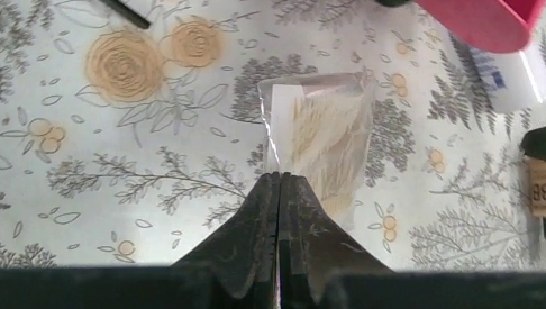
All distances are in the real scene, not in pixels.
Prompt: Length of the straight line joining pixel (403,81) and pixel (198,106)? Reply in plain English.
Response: They're about 14.7 cm apart.

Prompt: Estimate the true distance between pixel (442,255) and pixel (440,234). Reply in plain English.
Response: They're about 1.4 cm apart.

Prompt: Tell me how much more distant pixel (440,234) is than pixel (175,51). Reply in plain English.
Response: Pixel (440,234) is farther by 6.6 cm.

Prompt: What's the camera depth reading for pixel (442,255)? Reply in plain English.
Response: The depth is 33.0 cm.

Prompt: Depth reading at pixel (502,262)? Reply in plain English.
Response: Roughly 35.3 cm.

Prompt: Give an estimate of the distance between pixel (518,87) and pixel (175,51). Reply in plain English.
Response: My estimate is 23.5 cm.

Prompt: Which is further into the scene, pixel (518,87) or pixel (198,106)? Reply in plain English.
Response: Pixel (518,87), I'd say.

